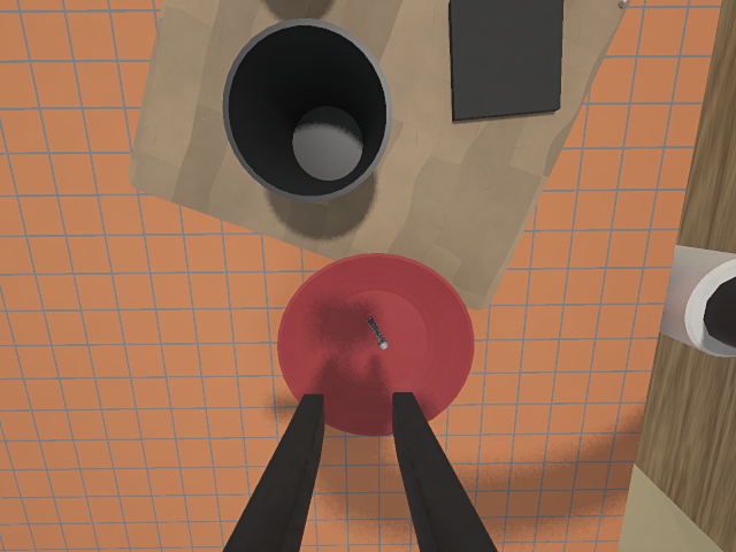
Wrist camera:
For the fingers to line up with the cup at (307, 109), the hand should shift 3.8 cm left.
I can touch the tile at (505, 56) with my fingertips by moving 11.2 cm right, 19.4 cm up and 15.1 cm forward.
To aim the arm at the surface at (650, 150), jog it 24.1 cm right and 13.0 cm up.
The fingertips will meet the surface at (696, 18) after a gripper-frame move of 25.9 cm right, 22.4 cm up and 15.6 cm forward.
